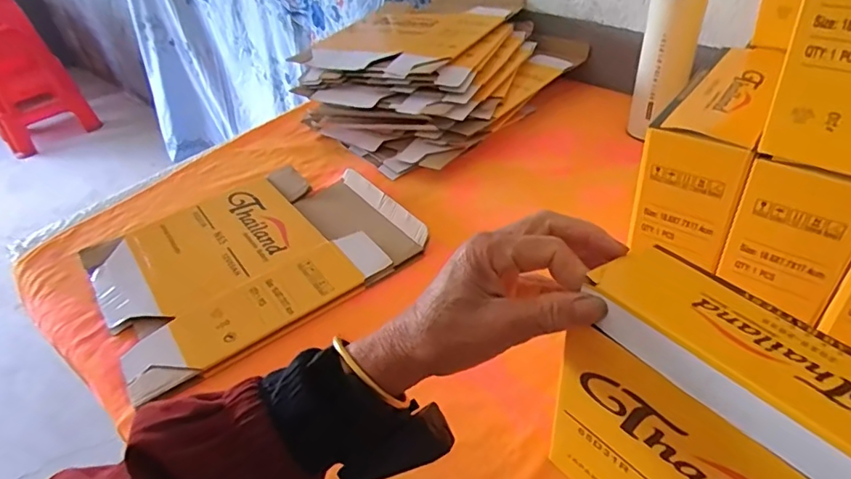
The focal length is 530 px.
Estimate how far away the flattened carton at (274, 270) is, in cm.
61.1
